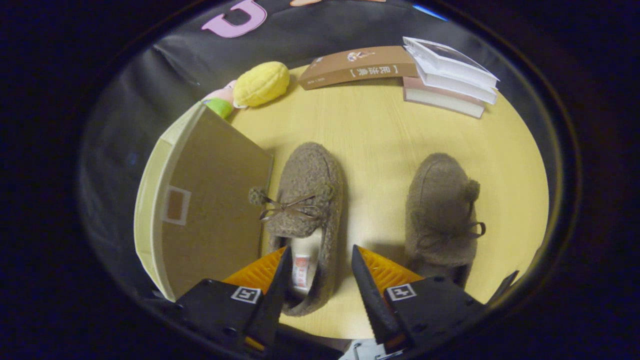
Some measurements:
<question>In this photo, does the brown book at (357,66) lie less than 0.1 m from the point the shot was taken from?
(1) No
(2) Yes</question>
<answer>1</answer>
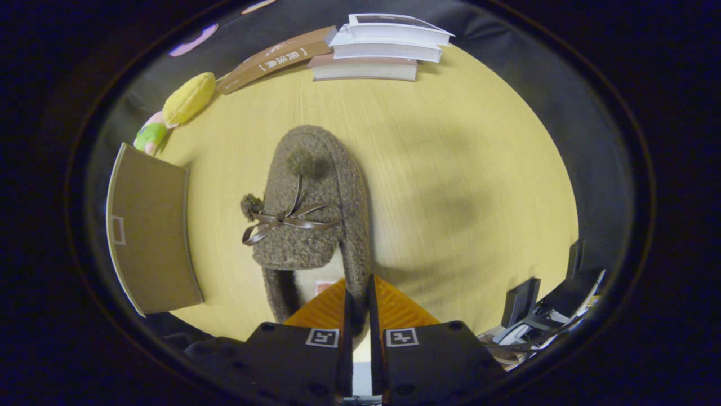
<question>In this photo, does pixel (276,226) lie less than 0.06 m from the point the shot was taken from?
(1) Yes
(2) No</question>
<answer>2</answer>
